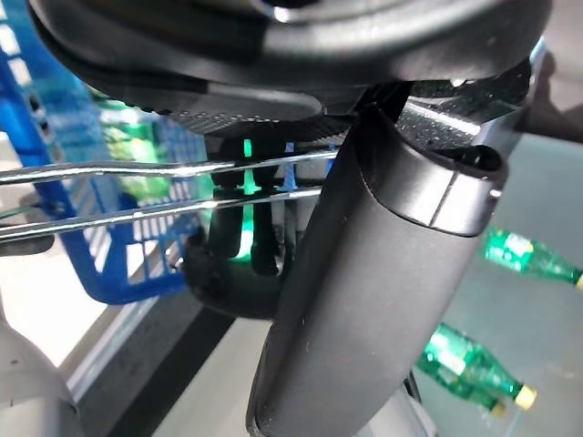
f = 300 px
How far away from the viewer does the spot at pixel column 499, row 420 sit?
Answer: 585 mm
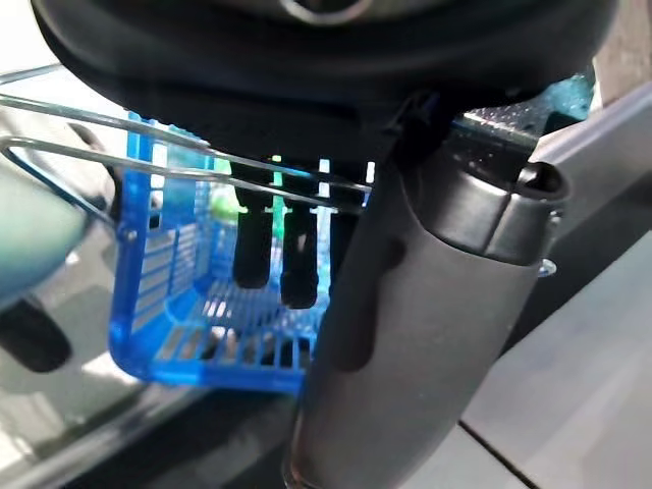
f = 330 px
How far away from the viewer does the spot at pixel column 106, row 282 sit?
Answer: 539 mm
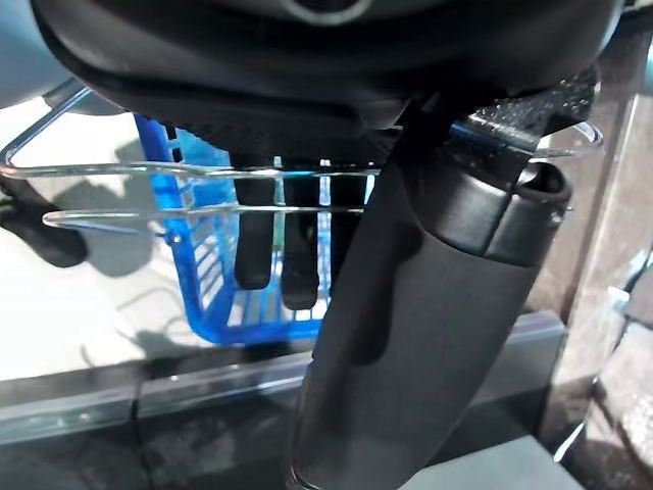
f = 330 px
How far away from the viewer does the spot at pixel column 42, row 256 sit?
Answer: 525 mm
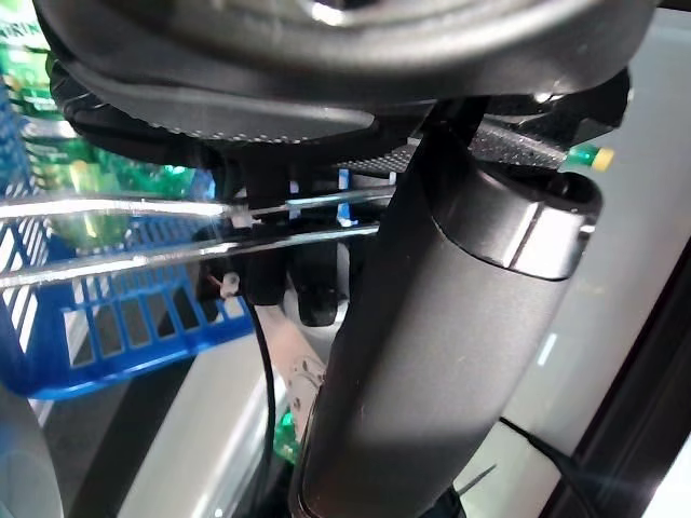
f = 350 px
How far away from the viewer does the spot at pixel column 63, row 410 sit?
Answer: 735 mm
